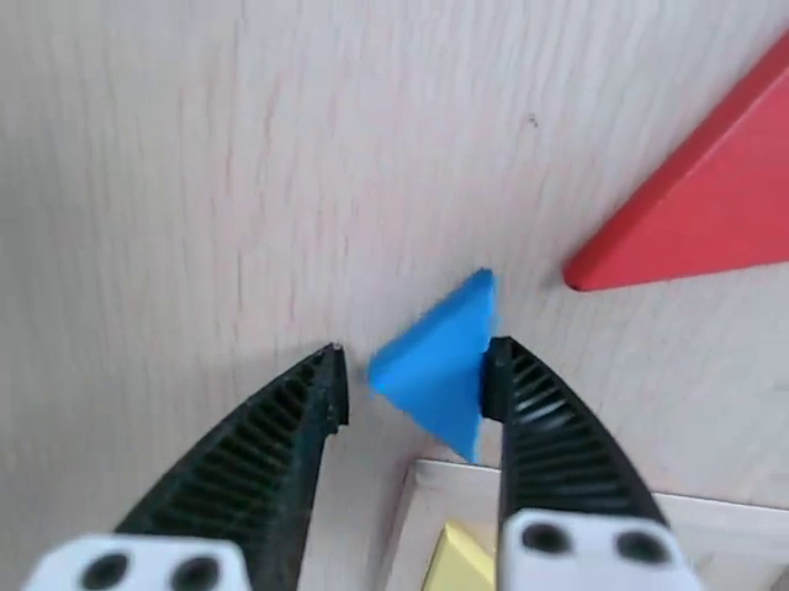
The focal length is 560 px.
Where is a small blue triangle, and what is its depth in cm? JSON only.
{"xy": [434, 360], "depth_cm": 11.7}
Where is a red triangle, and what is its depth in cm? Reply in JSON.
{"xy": [690, 222], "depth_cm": 10.4}
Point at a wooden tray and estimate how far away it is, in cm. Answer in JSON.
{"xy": [464, 489], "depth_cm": 13.6}
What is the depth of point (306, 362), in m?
0.12
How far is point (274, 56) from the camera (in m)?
0.10
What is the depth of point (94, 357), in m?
0.12
